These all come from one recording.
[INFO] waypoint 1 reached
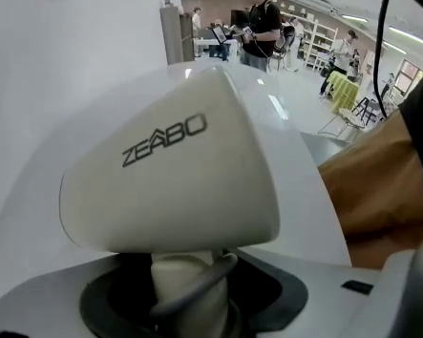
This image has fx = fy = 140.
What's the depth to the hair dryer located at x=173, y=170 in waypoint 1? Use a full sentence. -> In camera coordinates, the hair dryer located at x=173, y=170 in waypoint 1 has a depth of 5.1 centimeters.
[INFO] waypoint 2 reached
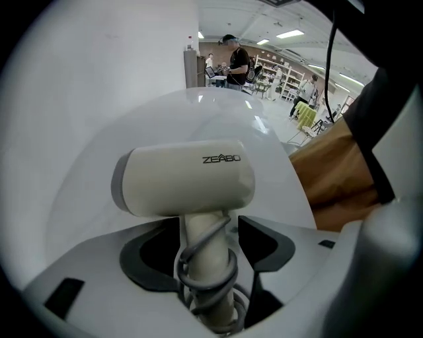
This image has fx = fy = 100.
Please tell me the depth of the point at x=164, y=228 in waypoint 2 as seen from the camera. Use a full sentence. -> By my estimate, the point at x=164, y=228 in waypoint 2 is 6.0 centimeters from the camera.
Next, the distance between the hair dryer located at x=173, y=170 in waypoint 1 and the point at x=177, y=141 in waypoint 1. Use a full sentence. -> Going straight from the hair dryer located at x=173, y=170 in waypoint 1 to the point at x=177, y=141 in waypoint 1 covers 1.1 centimeters.
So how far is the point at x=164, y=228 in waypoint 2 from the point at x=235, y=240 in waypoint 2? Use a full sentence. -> The point at x=235, y=240 in waypoint 2 lies at a distance from the point at x=164, y=228 in waypoint 2 of about 6.9 centimeters.
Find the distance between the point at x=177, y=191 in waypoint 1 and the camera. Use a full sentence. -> The estimated depth of the point at x=177, y=191 in waypoint 1 from the camera is 5.0 centimeters.
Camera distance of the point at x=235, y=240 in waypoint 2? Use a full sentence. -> The point at x=235, y=240 in waypoint 2 sits 8.5 centimeters from the camera.
